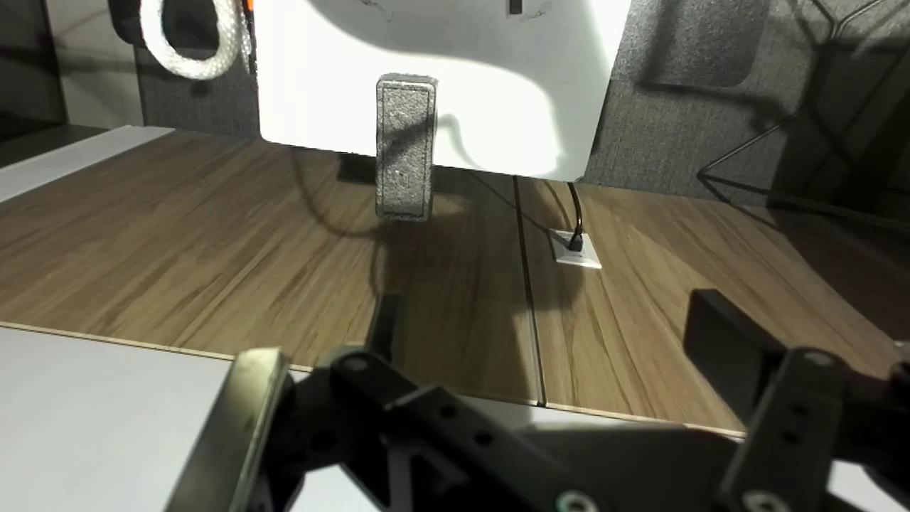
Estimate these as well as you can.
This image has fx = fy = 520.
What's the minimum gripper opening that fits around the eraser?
Approximately 4.7 cm.

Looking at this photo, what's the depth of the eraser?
Approximately 43.2 cm.

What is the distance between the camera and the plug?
Looks like 95.4 cm.

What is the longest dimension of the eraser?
around 12.4 cm

